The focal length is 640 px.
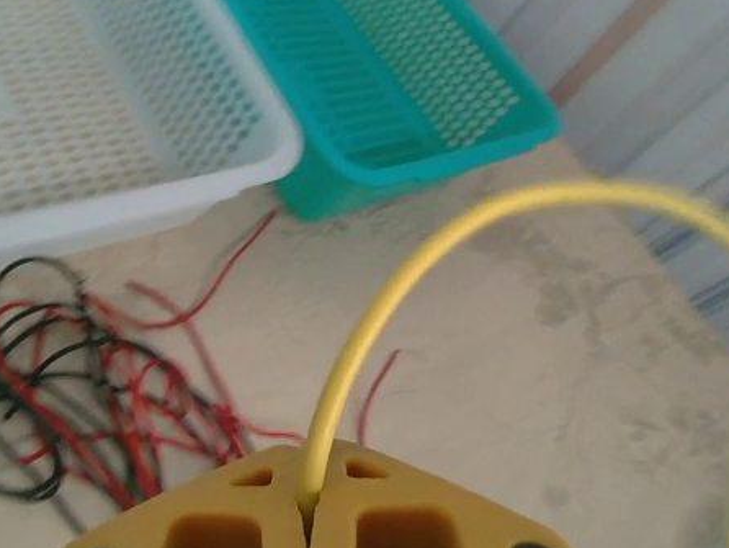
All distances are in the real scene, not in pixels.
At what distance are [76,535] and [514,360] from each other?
34.6 cm

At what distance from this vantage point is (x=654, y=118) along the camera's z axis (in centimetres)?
74.6

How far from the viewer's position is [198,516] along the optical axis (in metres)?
0.071

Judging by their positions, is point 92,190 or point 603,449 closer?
point 92,190

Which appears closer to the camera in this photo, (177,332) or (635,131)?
(177,332)

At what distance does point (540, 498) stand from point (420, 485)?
43.2cm

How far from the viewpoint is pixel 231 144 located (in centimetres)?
41.3

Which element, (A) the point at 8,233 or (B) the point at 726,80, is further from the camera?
(B) the point at 726,80

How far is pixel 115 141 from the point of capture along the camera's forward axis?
0.439 metres

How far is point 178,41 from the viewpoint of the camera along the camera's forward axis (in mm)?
433

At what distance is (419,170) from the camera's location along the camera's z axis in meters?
0.426

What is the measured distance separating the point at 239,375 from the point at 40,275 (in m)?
0.138

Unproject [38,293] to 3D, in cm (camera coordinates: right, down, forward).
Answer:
(-19.6, 1.2, 36.6)

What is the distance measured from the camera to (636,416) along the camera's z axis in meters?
0.567

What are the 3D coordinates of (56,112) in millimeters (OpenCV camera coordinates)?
(-219, -115, 427)

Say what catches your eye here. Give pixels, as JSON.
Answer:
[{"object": "yellow cable", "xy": [504, 208]}]

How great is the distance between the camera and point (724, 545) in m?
0.538

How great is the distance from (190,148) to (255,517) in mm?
399
